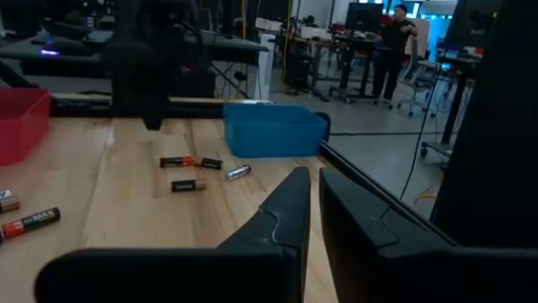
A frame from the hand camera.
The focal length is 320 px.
I need to center on the slim silver-and-black cylindrical battery at 239,172. Shift left or right?
=> For the slim silver-and-black cylindrical battery at 239,172, it's left.
depth of the slim silver-and-black cylindrical battery at 239,172
=> I'd say 509mm.
